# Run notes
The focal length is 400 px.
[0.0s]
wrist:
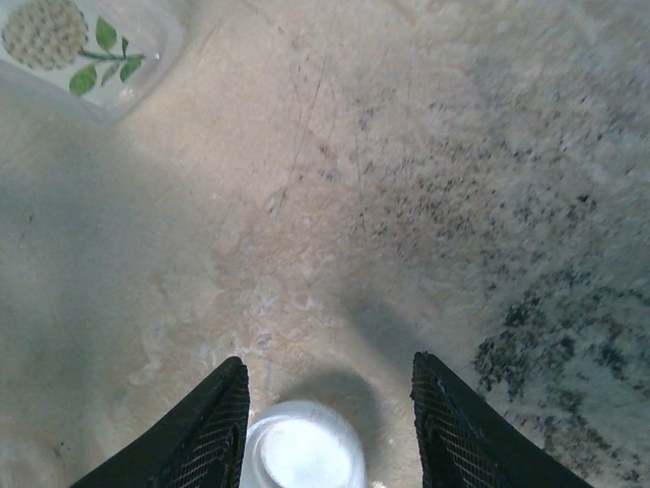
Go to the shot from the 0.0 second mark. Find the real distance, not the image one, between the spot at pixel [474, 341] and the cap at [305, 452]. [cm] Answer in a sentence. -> The vector from the spot at pixel [474, 341] to the cap at [305, 452] has a length of 6.5 cm.
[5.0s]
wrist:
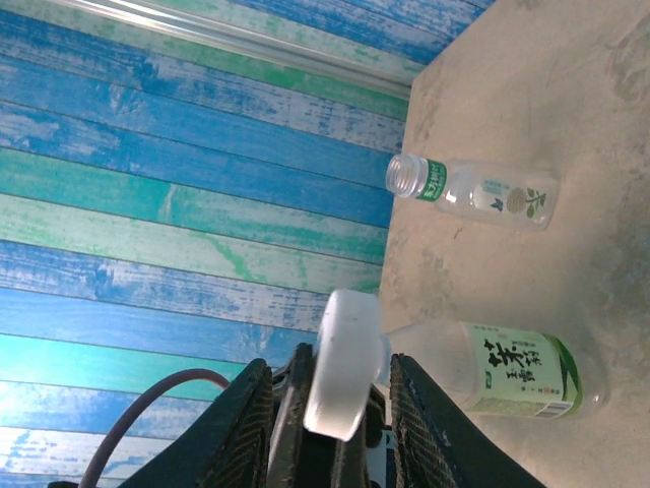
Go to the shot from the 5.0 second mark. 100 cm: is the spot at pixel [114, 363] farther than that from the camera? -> no
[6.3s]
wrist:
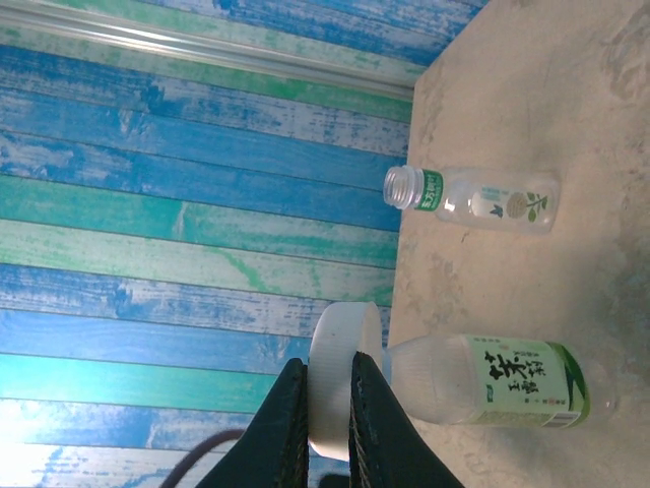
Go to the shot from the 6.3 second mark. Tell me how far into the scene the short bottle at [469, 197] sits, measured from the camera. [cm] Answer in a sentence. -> The depth of the short bottle at [469, 197] is 36.3 cm.
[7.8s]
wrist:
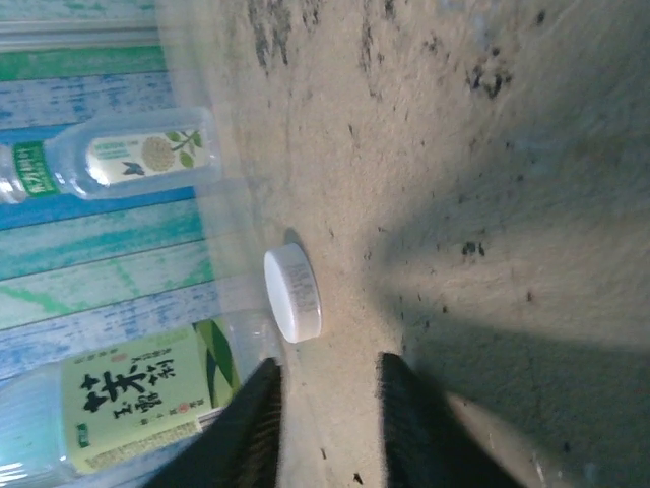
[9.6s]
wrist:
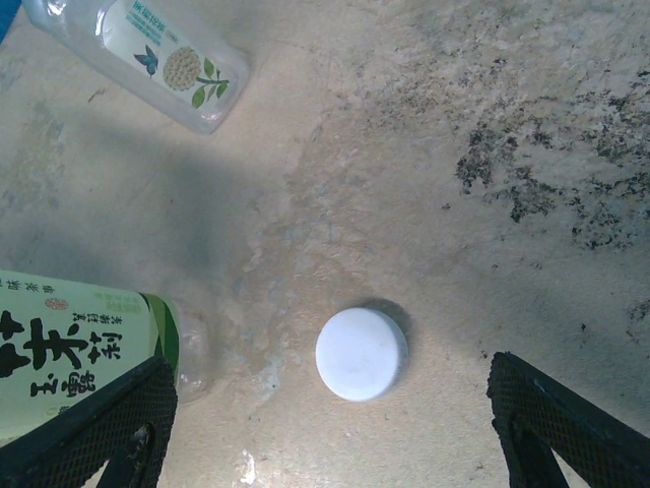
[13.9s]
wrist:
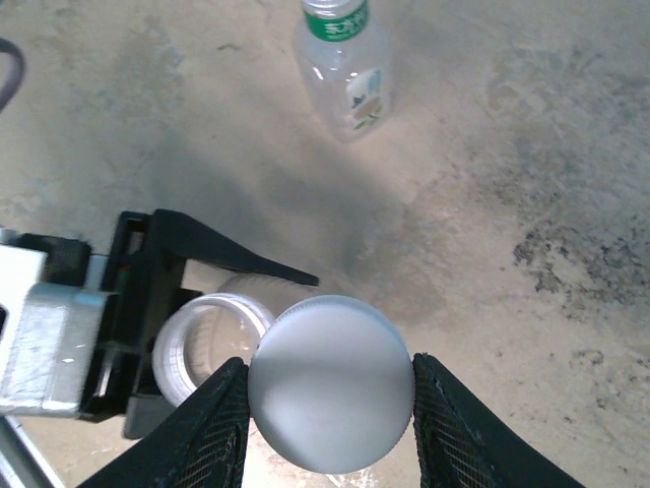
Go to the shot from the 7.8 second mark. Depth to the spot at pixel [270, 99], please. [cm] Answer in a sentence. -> The range from the camera to the spot at pixel [270, 99] is 15.2 cm.
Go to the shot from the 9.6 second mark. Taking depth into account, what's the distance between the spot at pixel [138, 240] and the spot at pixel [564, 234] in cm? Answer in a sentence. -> Measured point to point, the spot at pixel [138, 240] and the spot at pixel [564, 234] are 25.0 cm apart.
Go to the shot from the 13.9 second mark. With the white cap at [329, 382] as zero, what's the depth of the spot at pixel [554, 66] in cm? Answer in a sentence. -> Behind the white cap at [329, 382], at a greater camera distance, sits the spot at pixel [554, 66], by 24.8 cm.
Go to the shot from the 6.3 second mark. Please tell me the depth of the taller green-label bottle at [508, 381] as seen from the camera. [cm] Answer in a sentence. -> In camera coordinates, the taller green-label bottle at [508, 381] has a depth of 27.6 cm.
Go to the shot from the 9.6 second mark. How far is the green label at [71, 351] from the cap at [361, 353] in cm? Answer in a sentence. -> The 3D distance between the green label at [71, 351] and the cap at [361, 353] comes to 11.2 cm.
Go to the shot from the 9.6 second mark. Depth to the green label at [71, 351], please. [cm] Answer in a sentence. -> The green label at [71, 351] appears at a camera distance of 14.6 cm.
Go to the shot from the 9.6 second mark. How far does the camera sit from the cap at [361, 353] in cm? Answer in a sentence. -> From the look of it, the cap at [361, 353] is 16.9 cm from the camera.
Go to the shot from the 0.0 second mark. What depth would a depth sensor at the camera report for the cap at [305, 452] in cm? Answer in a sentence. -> The camera is separated from the cap at [305, 452] by 12.7 cm.
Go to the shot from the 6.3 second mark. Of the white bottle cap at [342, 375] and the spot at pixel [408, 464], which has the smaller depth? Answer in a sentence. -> Of the two, the white bottle cap at [342, 375] and the spot at pixel [408, 464], the one nearest the camera is the spot at pixel [408, 464].
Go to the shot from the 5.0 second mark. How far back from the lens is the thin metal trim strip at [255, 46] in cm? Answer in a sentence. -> The thin metal trim strip at [255, 46] lies at roughly 79.7 cm from the camera.
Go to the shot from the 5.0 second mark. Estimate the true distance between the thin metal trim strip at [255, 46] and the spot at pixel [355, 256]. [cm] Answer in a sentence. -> Between the thin metal trim strip at [255, 46] and the spot at pixel [355, 256], the distance is 47.5 cm.
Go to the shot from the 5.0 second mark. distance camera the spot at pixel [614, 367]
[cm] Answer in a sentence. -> The distance between the lens and the spot at pixel [614, 367] is 29.8 cm.
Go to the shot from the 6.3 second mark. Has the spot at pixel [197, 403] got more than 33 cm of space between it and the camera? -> yes
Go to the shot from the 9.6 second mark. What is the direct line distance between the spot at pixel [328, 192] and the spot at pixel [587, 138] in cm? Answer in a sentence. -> The spot at pixel [328, 192] and the spot at pixel [587, 138] are 11.8 cm apart.
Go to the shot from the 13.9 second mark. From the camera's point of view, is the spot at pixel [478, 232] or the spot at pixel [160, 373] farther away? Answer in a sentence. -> Of the spot at pixel [160, 373] and the spot at pixel [478, 232], the more distant from the viewpoint is the spot at pixel [478, 232].
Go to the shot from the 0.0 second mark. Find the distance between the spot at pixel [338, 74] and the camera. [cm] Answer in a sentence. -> Along the camera's viewing axis, the spot at pixel [338, 74] is 14.0 cm out.
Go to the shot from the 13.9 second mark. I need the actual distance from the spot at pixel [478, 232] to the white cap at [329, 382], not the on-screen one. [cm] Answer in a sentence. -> The white cap at [329, 382] lies at a distance from the spot at pixel [478, 232] of about 26.1 cm.
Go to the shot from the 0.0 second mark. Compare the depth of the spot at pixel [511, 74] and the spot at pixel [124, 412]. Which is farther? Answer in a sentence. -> Looking at the spot at pixel [511, 74] and the spot at pixel [124, 412], the one further back is the spot at pixel [124, 412].
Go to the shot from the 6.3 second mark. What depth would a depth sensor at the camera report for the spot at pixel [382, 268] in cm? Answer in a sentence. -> Along the camera's viewing axis, the spot at pixel [382, 268] is 85.2 cm out.
